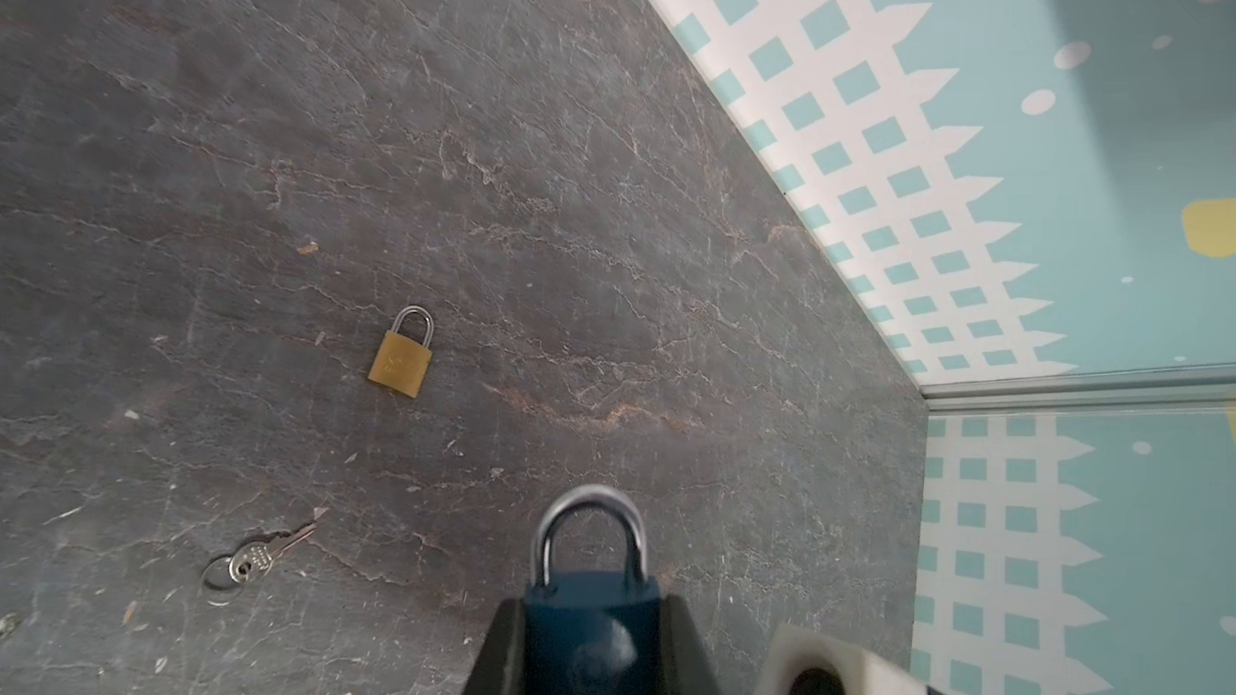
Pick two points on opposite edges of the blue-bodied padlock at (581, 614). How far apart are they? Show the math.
Real span: about 2.2 cm
Edge pixels: (526, 614), (659, 614)
Apparent span = 659 - 526 = 133 px
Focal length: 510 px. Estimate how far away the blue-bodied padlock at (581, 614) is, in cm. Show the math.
Depth = focal length * real span / apparent span = 510 * 2.2 / 133 = 8.4 cm
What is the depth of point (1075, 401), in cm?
62.3
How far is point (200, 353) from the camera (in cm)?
20.5
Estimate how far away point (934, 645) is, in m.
0.606
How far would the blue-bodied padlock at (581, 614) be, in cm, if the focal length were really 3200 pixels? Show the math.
Depth = focal length * real span / apparent span = 3200 * 2.2 / 133 = 52.9 cm
